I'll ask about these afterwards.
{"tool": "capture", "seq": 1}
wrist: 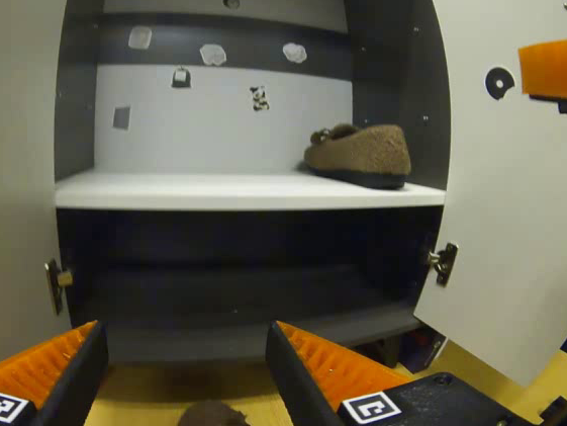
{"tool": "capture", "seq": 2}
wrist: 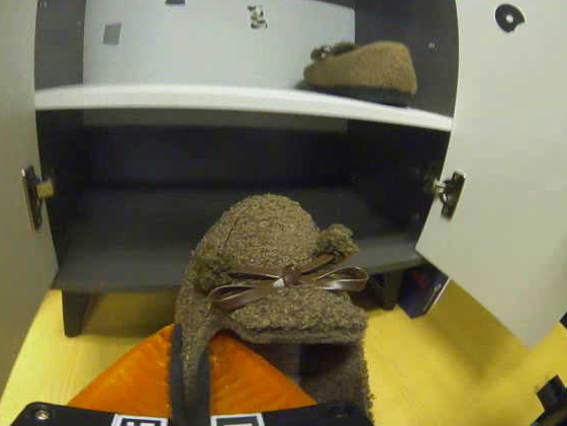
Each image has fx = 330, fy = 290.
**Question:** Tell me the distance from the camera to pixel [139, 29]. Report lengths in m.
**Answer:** 0.392

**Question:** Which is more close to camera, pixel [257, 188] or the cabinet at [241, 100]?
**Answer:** cabinet at [241, 100]

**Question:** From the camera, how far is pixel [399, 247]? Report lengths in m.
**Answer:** 0.408

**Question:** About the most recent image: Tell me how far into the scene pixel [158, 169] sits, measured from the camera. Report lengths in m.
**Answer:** 0.482

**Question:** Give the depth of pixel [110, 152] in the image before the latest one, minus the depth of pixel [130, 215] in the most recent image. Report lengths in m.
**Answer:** 0.084

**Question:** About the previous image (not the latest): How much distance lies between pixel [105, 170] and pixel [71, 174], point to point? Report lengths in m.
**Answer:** 0.138

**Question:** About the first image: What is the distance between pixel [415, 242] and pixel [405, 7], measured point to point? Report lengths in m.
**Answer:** 0.405

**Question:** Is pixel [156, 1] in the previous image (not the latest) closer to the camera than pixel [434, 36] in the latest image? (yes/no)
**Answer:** No.

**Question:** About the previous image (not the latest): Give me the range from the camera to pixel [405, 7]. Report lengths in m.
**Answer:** 0.395

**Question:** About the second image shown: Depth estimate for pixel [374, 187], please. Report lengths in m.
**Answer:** 0.516

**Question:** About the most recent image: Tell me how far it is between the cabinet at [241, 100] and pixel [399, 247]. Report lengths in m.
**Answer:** 0.289

